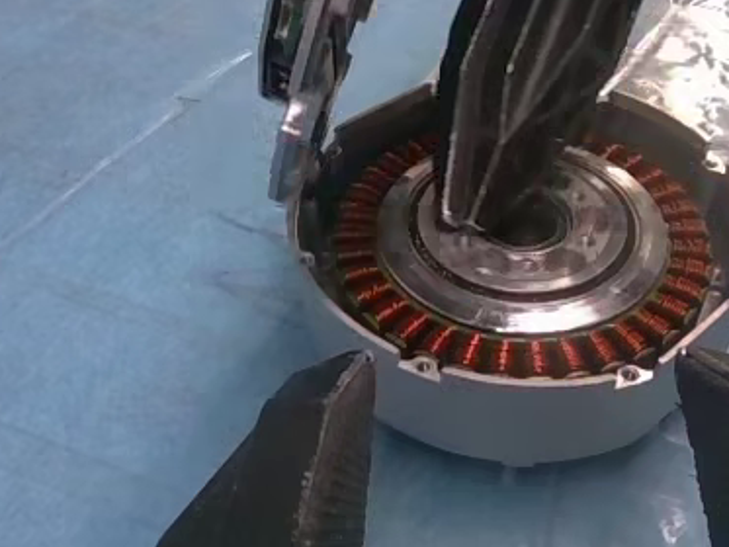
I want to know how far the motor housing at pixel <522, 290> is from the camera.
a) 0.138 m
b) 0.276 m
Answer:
a
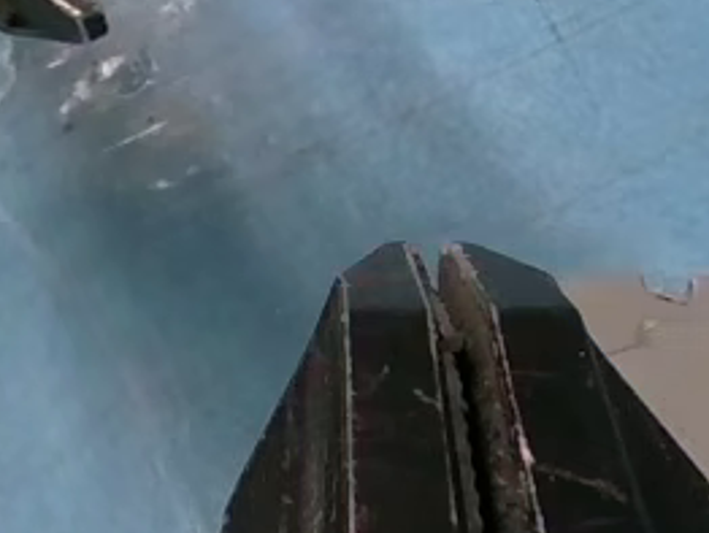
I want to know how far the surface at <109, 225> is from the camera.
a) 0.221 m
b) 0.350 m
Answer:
a
